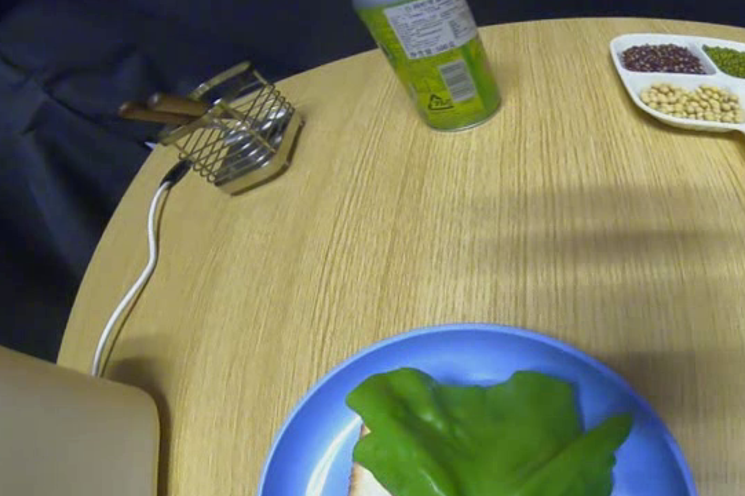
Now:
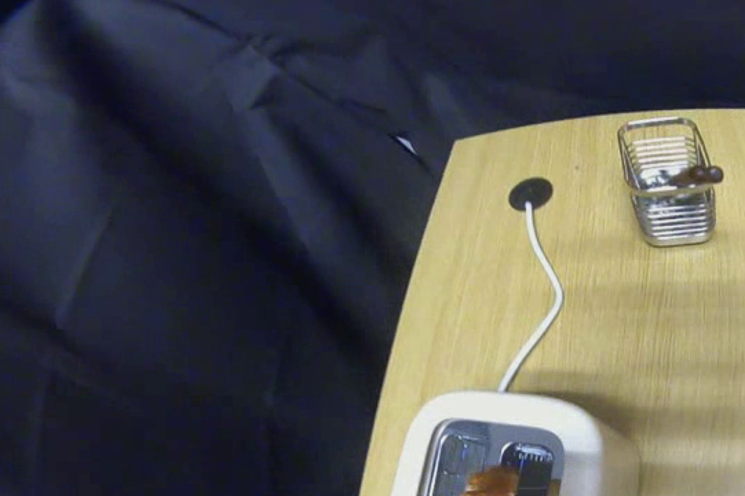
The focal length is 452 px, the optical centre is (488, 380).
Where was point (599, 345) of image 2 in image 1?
[164, 305]
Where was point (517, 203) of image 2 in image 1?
[161, 185]
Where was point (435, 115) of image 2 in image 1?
hidden
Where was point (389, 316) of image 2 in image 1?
hidden
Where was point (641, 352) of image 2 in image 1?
[189, 306]
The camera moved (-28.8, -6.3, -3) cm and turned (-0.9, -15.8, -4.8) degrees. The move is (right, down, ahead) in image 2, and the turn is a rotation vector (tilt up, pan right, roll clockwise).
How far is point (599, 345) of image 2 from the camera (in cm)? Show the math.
Same point in image 1: (164, 305)
Lens distortion: too large to triangulate
Depth by eye ≈ 41.9 cm
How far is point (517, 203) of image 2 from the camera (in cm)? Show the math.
Same point in image 1: (161, 185)
Lens distortion: too large to triangulate
Depth by eye ≈ 51.7 cm
